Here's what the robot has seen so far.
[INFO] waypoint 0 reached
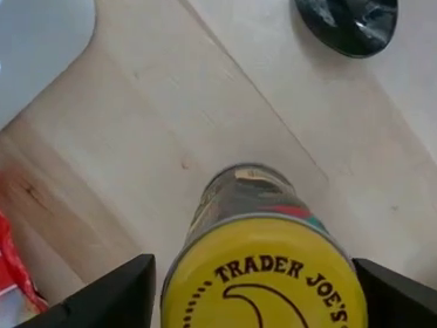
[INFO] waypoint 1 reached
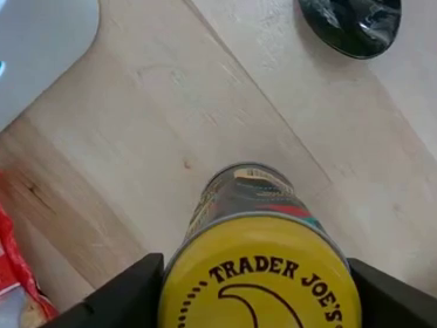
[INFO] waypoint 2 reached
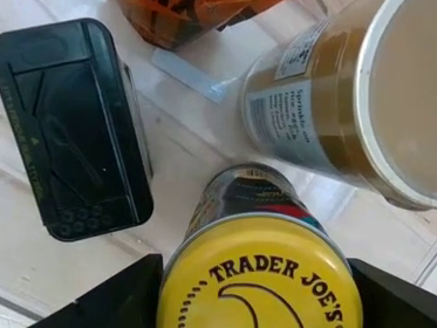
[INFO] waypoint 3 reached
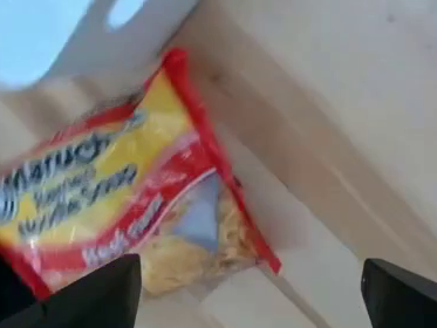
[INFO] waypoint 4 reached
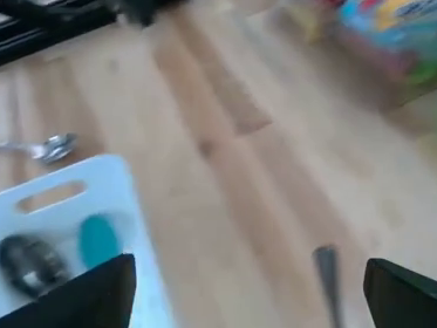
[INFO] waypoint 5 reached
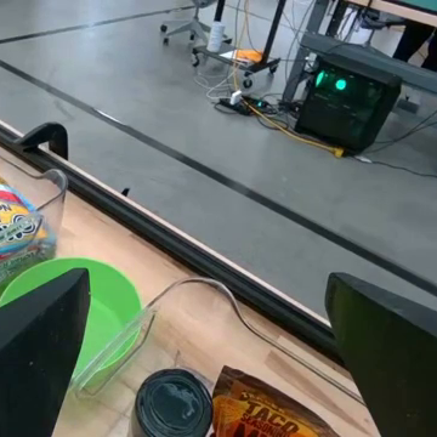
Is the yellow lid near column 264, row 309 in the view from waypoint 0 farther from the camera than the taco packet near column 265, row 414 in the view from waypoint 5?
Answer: no
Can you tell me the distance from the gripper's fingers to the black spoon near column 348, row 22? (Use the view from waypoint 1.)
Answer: about 4.1 inches
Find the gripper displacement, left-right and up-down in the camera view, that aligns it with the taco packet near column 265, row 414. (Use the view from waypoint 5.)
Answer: 1.9 inches to the right and 5.9 inches down
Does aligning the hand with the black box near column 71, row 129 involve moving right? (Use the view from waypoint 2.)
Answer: no
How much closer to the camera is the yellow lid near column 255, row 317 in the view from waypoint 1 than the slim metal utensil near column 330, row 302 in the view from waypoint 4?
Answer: 8.0 inches
